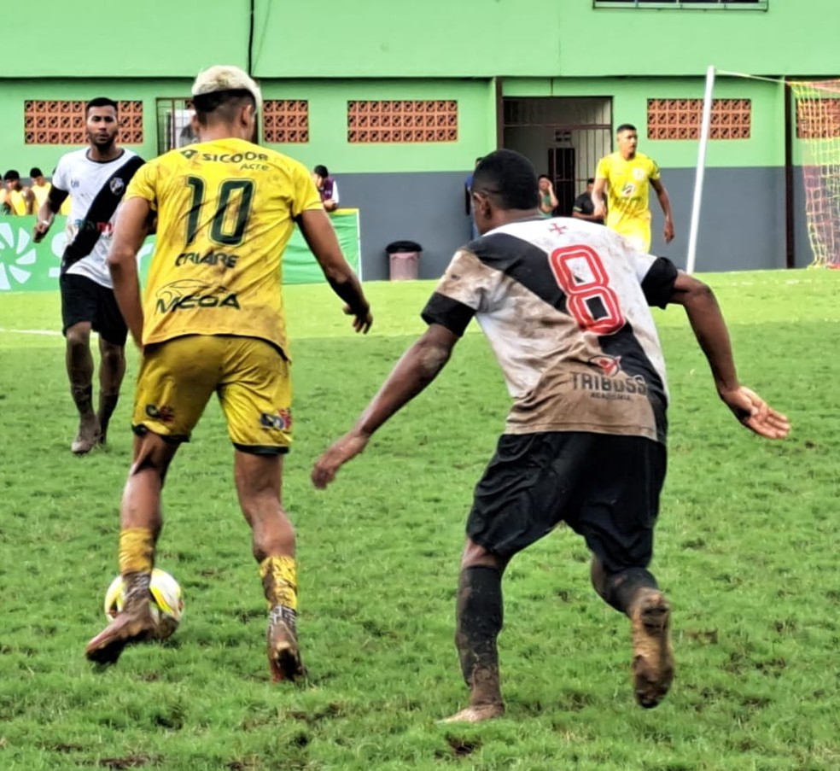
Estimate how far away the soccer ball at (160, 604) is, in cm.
553.9
